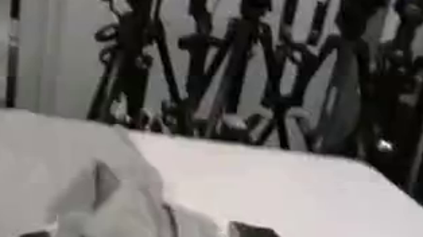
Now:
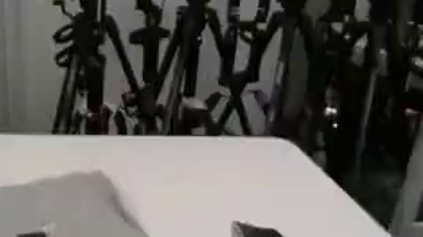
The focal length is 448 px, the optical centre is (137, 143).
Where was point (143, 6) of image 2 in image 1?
[195, 11]
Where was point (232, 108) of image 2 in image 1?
[273, 131]
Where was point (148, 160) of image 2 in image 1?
[211, 164]
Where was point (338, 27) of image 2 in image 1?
[398, 58]
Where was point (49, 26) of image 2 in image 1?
[93, 25]
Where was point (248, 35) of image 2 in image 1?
[297, 57]
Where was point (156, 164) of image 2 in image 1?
[220, 170]
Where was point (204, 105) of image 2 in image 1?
[243, 125]
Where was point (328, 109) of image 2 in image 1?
[382, 143]
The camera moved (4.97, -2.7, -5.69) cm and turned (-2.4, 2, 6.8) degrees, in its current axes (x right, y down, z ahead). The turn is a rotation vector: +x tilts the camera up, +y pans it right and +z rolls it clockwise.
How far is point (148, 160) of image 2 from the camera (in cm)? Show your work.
Same point in image 1: (211, 164)
Lens distortion: small
With the camera's turn undone = (211, 164) rotated by (2.4, -2, -6.8) degrees = (196, 137)
Shift in x = 196 - 148 = 48 px
Pixels from centre = 196 - 137 = 59 px
Depth = (focal length * move right - pixels from centre * move ahead) / shift = (448 * 4.97 - 59 * (-5.69)) / 48 = (2226.56 - (-335.71)) / 48 = 2562.27 / 48 = 53.4 cm
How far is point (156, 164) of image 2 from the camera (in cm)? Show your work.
Same point in image 1: (220, 170)
Lens distortion: small
With the camera's turn undone = (220, 170) rotated by (2.4, -2, -6.8) degrees = (205, 142)
Shift in x = 205 - 156 = 49 px
Pixels from centre = 205 - 137 = 68 px
Depth = (focal length * move right - pixels from centre * move ahead) / shift = (448 * 4.97 - 68 * (-5.69)) / 49 = (2226.56 - (-386.92)) / 49 = 2613.48 / 49 = 53.3 cm
